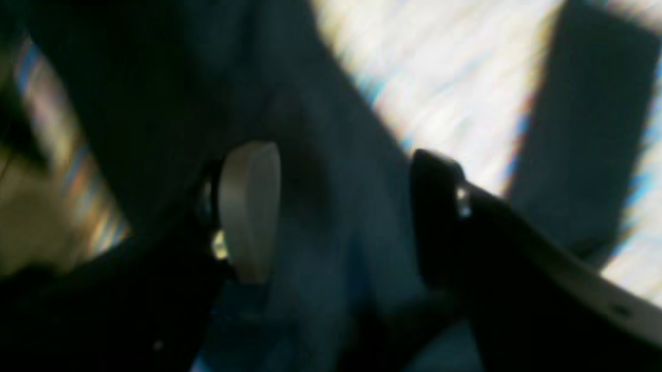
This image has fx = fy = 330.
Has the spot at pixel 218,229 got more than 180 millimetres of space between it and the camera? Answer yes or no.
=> no
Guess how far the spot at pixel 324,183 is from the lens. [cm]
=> It's 22.6 centimetres away.
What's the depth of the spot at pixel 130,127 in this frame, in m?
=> 0.224 metres, roughly.
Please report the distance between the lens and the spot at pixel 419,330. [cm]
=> About 20.8 centimetres from the camera.
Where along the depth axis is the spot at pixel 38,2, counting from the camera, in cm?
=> Looks like 24.2 centimetres.
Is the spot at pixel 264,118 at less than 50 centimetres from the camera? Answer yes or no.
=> yes
